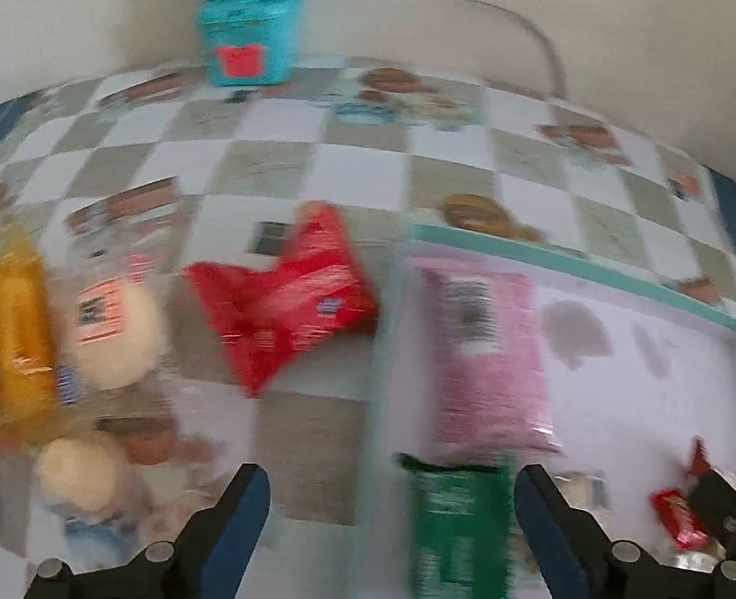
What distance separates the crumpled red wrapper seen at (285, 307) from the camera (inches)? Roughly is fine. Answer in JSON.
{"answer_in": 7}

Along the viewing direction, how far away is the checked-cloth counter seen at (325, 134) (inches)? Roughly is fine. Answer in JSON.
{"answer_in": 12}

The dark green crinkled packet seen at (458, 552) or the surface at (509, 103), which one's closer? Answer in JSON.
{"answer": "dark green crinkled packet seen at (458, 552)"}

